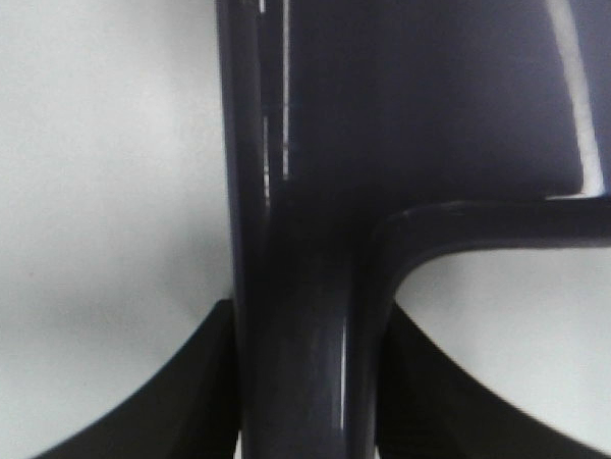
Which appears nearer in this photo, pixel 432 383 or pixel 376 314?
pixel 432 383

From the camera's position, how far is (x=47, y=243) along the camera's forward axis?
12.1 centimetres

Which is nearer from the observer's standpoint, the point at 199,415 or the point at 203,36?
the point at 199,415

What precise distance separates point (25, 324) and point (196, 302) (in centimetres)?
4.4

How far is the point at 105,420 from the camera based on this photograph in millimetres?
73

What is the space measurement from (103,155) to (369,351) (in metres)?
0.07

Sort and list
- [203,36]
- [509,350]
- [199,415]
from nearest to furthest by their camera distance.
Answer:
[199,415], [203,36], [509,350]

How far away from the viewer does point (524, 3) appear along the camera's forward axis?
104 millimetres

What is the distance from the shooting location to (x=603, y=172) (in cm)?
11.7

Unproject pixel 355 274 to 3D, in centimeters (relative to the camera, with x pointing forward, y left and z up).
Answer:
(12.2, -1.2, -1.1)

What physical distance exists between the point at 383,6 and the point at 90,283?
9.4 cm

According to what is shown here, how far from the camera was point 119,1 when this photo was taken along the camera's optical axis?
0.10 m

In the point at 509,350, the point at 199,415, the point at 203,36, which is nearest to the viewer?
the point at 199,415

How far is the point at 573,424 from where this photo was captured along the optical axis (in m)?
0.15

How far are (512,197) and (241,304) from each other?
0.07m

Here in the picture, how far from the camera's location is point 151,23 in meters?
0.10

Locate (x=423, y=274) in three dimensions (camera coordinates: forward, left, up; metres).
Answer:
(0.127, -0.029, -0.011)

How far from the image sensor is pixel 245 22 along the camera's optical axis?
103 mm

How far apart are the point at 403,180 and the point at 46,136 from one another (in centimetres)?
8.1

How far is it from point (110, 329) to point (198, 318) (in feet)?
0.07

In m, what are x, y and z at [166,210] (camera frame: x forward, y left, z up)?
(0.119, 0.033, 0.004)

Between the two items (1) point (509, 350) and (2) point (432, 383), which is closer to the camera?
(2) point (432, 383)

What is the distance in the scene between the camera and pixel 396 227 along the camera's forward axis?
0.12 m
